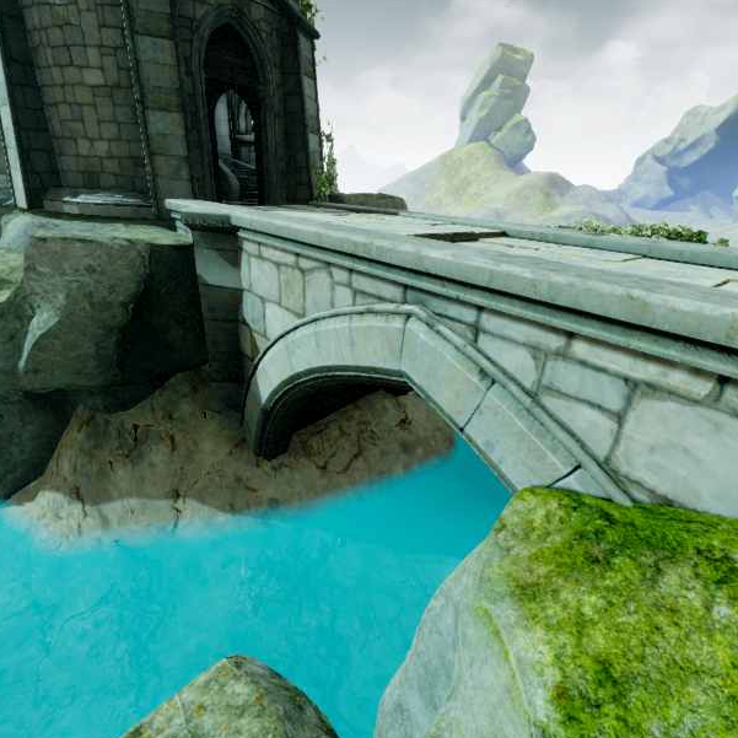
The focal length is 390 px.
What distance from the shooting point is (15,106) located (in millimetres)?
8094

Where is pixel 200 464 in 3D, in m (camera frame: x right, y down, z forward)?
(-3.19, 1.81, 7.40)

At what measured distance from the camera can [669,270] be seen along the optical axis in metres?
4.13

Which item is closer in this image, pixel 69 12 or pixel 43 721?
pixel 43 721

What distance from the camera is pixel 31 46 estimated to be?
8040 millimetres

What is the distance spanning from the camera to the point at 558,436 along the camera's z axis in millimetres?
2789

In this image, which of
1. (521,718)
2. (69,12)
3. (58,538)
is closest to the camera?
(521,718)

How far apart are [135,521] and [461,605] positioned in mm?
6402

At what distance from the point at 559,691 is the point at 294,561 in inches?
225

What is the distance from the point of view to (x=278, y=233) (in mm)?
5017

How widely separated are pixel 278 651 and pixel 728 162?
8647cm

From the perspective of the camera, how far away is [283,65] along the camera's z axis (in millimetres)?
9381

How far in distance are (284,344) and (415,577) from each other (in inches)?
191

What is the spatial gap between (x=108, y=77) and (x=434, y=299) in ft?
29.4

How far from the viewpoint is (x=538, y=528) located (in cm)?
258

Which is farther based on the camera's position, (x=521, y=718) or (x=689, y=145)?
(x=689, y=145)

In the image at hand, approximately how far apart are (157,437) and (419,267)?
20.5 ft

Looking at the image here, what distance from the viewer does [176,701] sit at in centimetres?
371

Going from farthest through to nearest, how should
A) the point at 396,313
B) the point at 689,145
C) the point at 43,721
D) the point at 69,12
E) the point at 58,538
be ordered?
the point at 689,145 > the point at 69,12 > the point at 58,538 > the point at 43,721 > the point at 396,313

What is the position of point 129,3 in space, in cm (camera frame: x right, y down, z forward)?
(-438, -669, 717)

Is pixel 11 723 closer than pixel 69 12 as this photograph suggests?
Yes

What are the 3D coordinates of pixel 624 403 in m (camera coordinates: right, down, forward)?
(1.62, 0.22, 2.51)

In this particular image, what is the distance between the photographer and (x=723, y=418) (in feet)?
7.08
